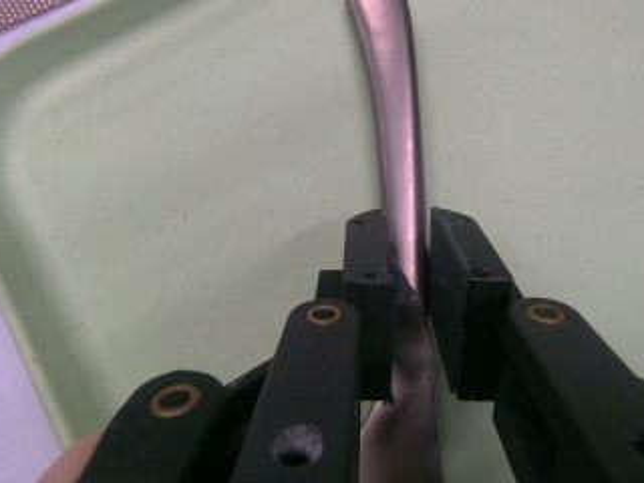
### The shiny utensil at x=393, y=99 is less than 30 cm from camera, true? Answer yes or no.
Yes.

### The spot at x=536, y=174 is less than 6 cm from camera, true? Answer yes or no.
No.

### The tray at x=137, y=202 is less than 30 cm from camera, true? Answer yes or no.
Yes.

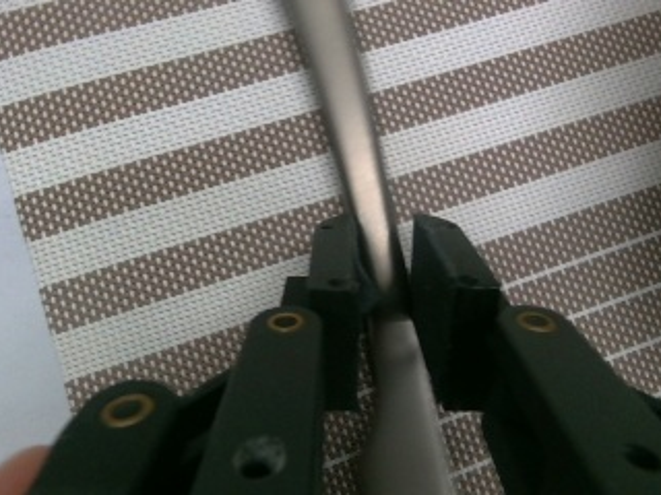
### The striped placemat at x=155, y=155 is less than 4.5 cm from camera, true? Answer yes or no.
No.

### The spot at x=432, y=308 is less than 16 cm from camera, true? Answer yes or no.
Yes.

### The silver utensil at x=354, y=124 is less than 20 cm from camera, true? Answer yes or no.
Yes.

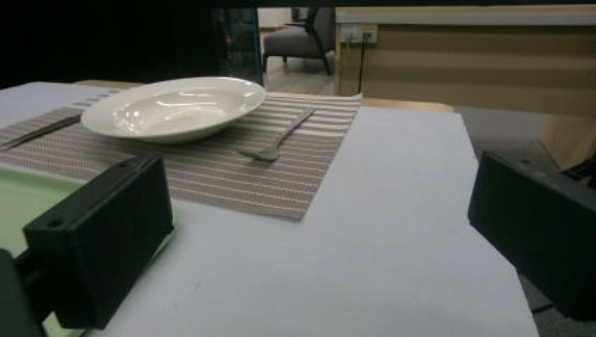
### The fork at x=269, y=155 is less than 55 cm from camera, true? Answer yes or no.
Yes.

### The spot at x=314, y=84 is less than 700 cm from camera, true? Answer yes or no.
Yes.

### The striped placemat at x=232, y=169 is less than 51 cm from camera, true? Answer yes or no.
Yes.

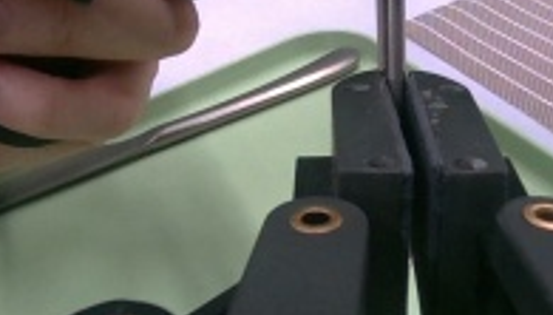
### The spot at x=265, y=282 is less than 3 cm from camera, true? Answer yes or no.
No.

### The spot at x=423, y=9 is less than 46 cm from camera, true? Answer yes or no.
Yes.

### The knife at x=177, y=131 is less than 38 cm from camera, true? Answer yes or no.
Yes.

